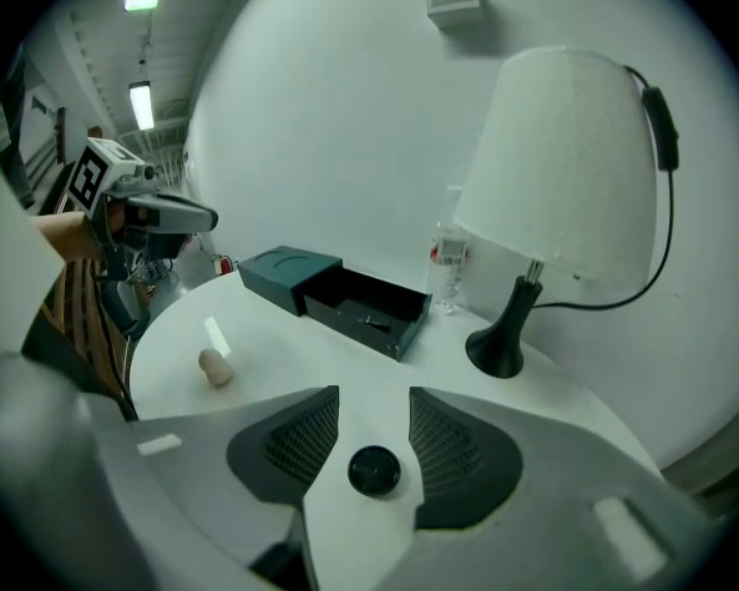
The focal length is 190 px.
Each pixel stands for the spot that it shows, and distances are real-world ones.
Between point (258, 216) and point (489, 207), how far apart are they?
987 mm

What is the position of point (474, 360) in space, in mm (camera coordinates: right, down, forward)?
(155, 97, 247)

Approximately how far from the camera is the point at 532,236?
99 mm

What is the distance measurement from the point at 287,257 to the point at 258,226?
24.02 inches

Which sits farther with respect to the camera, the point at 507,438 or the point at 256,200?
the point at 256,200

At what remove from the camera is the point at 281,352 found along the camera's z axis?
10.92 inches

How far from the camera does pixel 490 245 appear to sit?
0.902ft

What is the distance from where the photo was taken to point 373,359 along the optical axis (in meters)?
0.266

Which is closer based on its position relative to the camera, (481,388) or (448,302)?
(481,388)

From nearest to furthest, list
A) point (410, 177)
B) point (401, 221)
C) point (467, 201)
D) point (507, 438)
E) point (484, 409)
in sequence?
point (507, 438) < point (484, 409) < point (467, 201) < point (410, 177) < point (401, 221)

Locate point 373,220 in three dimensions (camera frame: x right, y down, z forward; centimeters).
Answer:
(0.8, -17.4, 41.4)

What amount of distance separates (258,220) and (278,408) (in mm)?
1005

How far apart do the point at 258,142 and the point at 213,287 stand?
0.595 meters

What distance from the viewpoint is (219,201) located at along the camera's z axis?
1.198m

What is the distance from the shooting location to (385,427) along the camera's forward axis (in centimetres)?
18.6

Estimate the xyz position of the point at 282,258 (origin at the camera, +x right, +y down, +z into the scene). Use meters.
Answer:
(-0.214, -0.090, 0.434)

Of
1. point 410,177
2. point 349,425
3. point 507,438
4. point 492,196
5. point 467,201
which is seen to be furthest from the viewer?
point 410,177

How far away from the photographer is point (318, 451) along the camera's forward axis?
8.6 centimetres

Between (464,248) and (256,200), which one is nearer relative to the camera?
(464,248)

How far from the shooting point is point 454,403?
79 mm

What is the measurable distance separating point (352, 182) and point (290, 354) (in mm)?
389

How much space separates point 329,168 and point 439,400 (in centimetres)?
52.7

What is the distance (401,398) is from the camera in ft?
0.703
